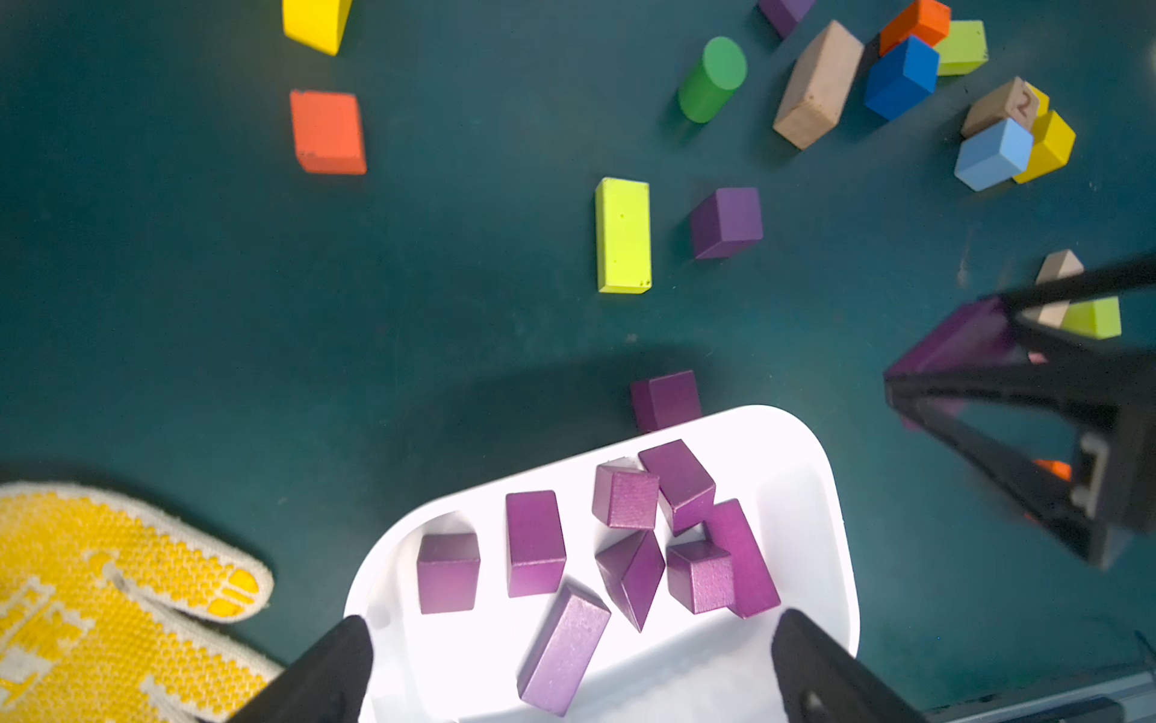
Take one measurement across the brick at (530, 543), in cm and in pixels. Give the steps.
Real size ≈ 2.9 cm
Opposite edges: (508, 544), (564, 543)
Apparent size = sqrt((564 - 508)^2 + (544 - 543)^2) = 56 px
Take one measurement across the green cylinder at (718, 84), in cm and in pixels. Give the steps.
Real size ≈ 2.7 cm
Opposite edges: (693, 69), (732, 93)
Apparent size = sqrt((732 - 693)^2 + (93 - 69)^2) = 46 px
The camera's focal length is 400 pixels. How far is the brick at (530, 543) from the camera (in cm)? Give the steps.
Distance = focal length * real size / apparent size = 400 * 2.9 / 56 = 20.7 cm
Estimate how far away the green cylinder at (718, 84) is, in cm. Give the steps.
Distance = focal length * real size / apparent size = 400 * 2.7 / 46 = 23.5 cm
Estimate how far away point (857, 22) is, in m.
0.305
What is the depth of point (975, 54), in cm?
31.3
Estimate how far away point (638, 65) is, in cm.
26.0
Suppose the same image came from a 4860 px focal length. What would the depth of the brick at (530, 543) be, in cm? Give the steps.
Distance = focal length * real size / apparent size = 4860 * 2.9 / 56 = 251.7 cm
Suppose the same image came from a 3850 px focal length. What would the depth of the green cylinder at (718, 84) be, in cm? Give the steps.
Distance = focal length * real size / apparent size = 3850 * 2.7 / 46 = 226.0 cm
